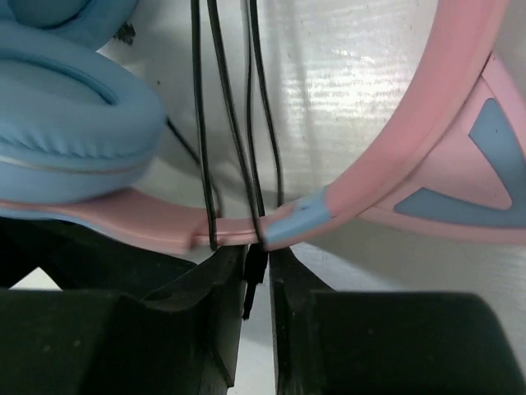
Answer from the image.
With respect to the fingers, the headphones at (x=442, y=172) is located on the right.
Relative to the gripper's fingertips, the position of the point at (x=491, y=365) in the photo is lower.
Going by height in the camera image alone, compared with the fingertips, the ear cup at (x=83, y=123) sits higher.
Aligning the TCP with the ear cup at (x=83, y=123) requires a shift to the left.
